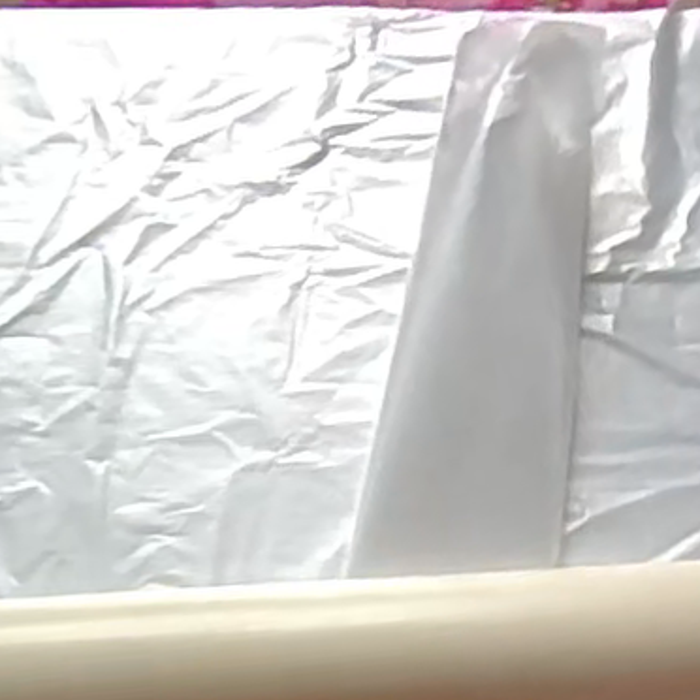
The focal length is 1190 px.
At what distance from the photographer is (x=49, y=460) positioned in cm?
35.7

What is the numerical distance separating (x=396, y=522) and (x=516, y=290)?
3.02 inches

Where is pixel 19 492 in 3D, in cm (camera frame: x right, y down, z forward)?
(-9.6, 4.2, 35.3)

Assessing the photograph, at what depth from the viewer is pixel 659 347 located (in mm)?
361

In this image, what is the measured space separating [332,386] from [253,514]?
0.149 ft

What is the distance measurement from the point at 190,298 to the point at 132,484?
6.1 cm

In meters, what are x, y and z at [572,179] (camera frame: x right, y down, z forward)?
(0.068, -0.051, 0.362)

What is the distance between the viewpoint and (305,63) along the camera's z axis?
15.89 inches

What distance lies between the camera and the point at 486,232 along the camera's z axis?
35.3cm

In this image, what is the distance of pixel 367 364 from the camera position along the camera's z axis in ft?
1.187

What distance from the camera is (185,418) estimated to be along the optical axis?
1.181 ft

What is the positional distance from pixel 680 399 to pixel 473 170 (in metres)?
0.093

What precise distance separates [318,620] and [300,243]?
11.9 cm

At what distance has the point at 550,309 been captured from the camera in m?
0.352

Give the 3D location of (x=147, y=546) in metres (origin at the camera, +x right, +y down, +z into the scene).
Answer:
(-0.058, 0.057, 0.347)

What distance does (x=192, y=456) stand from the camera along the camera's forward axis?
356 mm

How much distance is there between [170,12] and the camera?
0.414 meters
